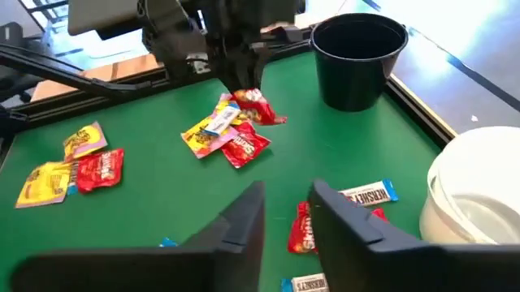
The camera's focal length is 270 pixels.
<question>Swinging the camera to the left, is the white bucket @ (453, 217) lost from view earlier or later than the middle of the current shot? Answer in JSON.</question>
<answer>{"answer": "earlier"}</answer>
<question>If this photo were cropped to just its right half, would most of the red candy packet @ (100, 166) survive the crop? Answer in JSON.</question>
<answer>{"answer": "no"}</answer>
